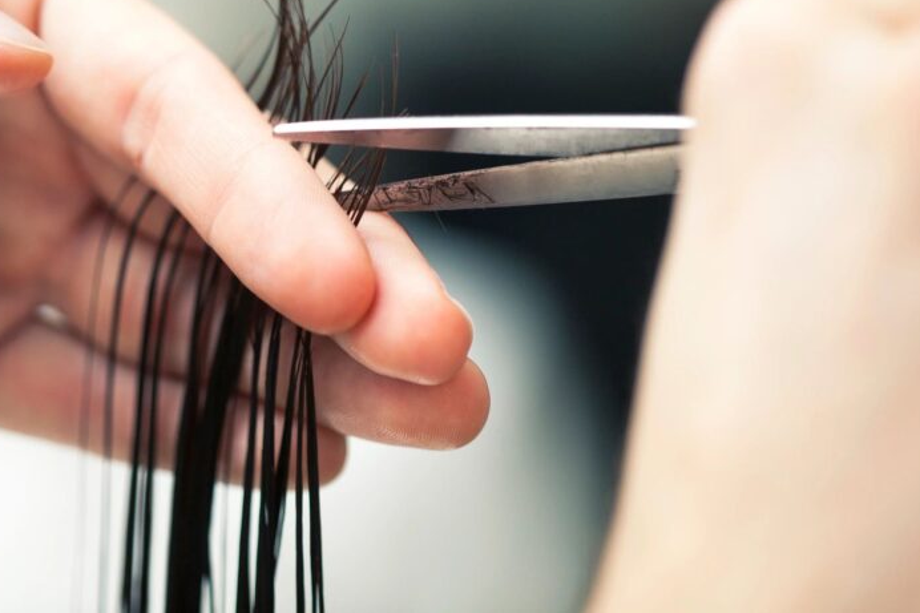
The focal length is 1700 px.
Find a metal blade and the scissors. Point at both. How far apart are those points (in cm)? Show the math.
Metal blade: at (499, 132), depth ~ 24.7 cm
Scissors: at (523, 136), depth ~ 24.7 cm
Gap in the image plane ~ 0.3 cm
Depth gap = 24.7 - 24.7 = 0.0 cm
Straight-line distance = sqrt(gap in the image plane**2 + depth gap**2) = sqrt(0.3**2 + 0.0**2) = 0.3 cm
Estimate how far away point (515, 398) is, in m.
0.32
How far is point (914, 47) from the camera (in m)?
0.21
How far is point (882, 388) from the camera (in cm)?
20.7
